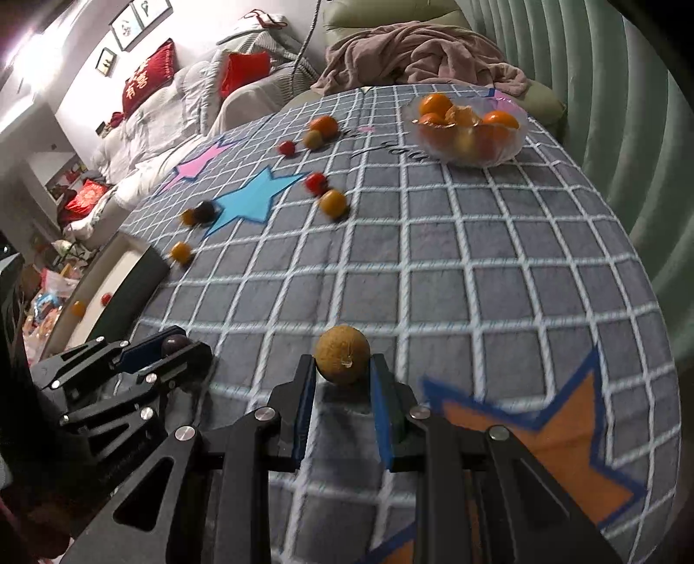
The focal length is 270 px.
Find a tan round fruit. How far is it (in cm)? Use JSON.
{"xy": [343, 351], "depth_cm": 11.1}
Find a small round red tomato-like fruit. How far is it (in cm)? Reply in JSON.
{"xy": [316, 181], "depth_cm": 21.9}
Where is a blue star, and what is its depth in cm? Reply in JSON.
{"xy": [249, 202], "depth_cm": 26.1}
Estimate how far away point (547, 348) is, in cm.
10.5
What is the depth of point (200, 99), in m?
0.88
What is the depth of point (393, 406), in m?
0.08
